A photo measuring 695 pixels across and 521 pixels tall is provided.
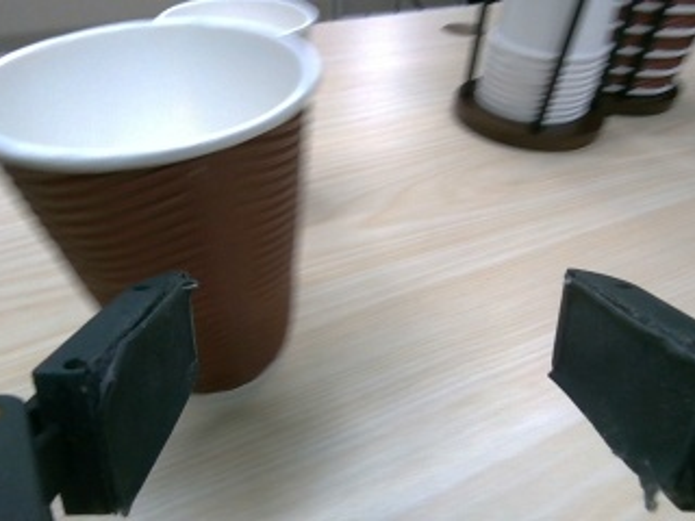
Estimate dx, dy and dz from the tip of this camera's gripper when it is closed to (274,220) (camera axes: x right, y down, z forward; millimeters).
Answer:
(-27, -19, 15)

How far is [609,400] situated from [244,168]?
0.088 meters

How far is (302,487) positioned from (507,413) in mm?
78

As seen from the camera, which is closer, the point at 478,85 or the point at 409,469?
the point at 409,469

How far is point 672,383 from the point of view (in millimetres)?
69

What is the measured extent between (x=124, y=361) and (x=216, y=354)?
87 millimetres

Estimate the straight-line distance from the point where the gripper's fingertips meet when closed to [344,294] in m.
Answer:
0.103

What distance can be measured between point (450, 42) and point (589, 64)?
0.219 metres

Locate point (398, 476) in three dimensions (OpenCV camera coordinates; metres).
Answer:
(0.017, 0.071, 0.154)

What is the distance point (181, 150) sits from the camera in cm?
9.7

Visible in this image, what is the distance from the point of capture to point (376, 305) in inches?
8.30

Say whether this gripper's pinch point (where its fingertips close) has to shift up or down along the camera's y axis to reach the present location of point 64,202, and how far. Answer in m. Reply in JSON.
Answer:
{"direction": "up", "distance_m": 0.020}

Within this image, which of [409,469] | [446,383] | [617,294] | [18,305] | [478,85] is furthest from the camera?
[478,85]

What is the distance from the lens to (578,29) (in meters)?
0.283

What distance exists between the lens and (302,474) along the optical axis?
153mm

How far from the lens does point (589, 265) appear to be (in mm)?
235

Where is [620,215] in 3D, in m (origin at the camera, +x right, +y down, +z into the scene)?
(0.153, -0.025, 0.267)

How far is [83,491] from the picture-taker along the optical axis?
0.066 m

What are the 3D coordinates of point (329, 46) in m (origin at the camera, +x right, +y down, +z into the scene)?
(-0.019, -0.214, 0.470)

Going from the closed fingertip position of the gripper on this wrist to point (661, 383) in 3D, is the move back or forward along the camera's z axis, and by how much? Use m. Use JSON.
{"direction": "back", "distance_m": 0.042}

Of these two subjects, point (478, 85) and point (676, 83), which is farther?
point (676, 83)

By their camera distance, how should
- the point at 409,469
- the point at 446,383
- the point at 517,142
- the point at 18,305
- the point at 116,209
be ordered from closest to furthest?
the point at 116,209 → the point at 409,469 → the point at 446,383 → the point at 18,305 → the point at 517,142

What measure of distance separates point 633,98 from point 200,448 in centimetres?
38.1

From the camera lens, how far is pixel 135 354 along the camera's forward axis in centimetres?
7.2

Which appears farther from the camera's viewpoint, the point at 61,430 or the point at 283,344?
the point at 283,344

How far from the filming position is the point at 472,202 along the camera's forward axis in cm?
27.3

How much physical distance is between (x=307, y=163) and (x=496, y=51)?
0.149 m
